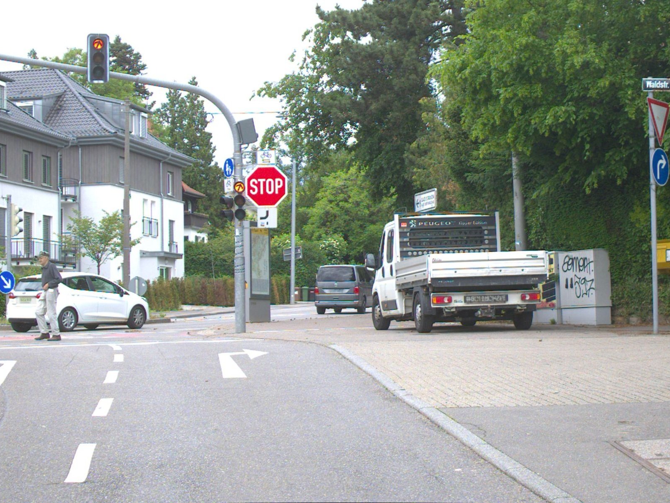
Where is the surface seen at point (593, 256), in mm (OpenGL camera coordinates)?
(4876, -99, -27085)

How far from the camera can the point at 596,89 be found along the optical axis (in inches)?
950

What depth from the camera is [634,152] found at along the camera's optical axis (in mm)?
24978

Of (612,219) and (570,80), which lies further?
(612,219)

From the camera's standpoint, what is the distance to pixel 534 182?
29.3 m

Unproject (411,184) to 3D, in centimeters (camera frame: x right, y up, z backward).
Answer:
(220, 192, -4150)

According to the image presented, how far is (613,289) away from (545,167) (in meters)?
3.43

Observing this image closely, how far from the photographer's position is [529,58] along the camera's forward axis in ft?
80.9

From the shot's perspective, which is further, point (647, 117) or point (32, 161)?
point (32, 161)

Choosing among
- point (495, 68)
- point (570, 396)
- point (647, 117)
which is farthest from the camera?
point (495, 68)

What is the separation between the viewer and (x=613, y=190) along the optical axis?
88.1 ft

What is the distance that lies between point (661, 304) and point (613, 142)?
3.10 meters

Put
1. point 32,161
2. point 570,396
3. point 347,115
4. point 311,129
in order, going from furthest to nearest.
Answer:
point 32,161 → point 311,129 → point 347,115 → point 570,396

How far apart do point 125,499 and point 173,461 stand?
133cm

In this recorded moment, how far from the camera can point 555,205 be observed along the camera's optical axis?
93.4ft

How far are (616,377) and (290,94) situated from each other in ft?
92.5

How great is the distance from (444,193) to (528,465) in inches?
1032

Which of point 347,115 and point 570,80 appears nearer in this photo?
point 570,80

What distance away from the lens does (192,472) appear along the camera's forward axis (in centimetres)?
916

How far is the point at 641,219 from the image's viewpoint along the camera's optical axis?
2625cm

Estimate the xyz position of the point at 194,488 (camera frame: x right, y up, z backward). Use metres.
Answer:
(-0.84, -1.41, -8.61)

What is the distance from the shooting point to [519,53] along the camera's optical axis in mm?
25110

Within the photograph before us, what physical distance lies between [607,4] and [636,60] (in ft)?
3.50
